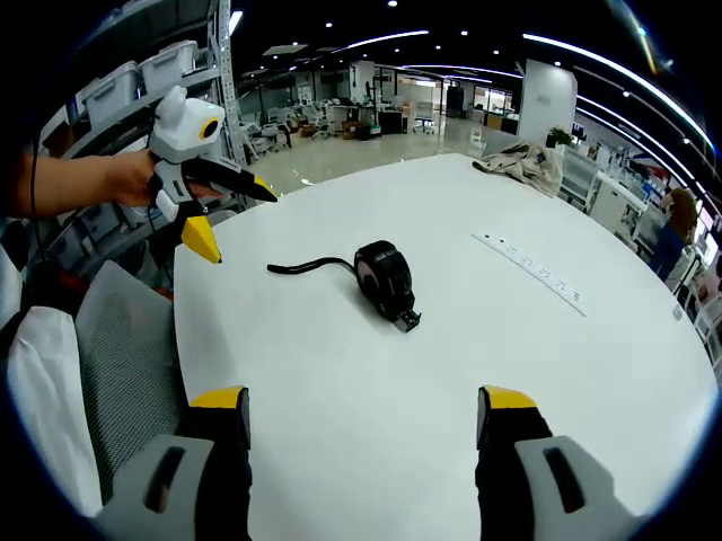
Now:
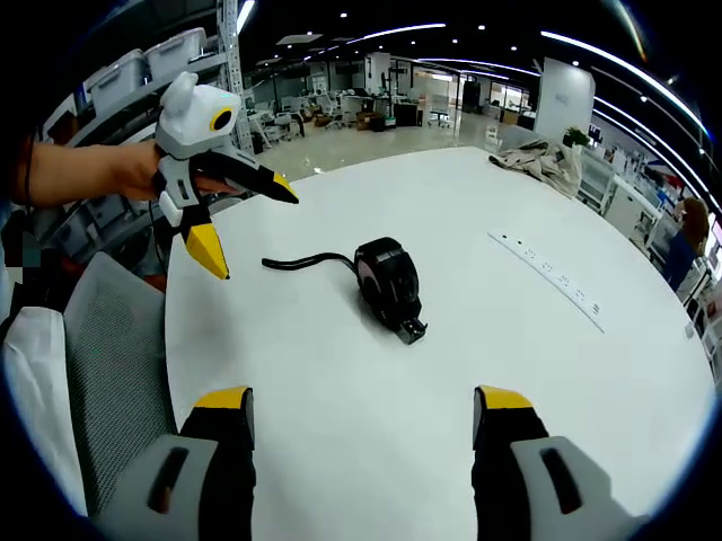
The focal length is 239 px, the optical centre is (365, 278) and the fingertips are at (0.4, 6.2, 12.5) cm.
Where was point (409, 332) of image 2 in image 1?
[405, 321]
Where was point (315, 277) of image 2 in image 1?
[316, 280]
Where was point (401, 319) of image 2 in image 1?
[397, 311]
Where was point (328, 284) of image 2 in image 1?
[329, 285]
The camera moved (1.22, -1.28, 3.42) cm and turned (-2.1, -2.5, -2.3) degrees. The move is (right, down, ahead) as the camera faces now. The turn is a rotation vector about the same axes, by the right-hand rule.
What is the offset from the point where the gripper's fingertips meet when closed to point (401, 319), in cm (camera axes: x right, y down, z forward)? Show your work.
Same point in image 1: (397, 311)
Lens distortion: small
Without the rotation = (397, 311) rotated by (2.1, 2.5, 2.3) degrees = (406, 304)
Shift in y = 304 - 319 = -15 px
Pixels from centre = 304 - 278 = 26 px
Depth = (focal length * move down - pixels from centre * move ahead) / shift = (239 * (-1.28) - 26 * 3.42) / (-15) = (-305.92 - 88.92) / (-15) = -394.84 / (-15) = 26.3 cm
Right of the camera = (x - centre x) * depth / focal length = (401 - 365) * 26.3 / 239 = 4.0 cm
Down from the camera = (y - centre y) * depth / focal length = (319 - 278) * 26.3 / 239 = 4.5 cm
Offset = (right, down, depth) - fingertips = (4.0, 4.5, 26.3) - (0.4, 6.2, 12.5) = (3.6, -1.7, 13.8) cm
Between the fingers? no
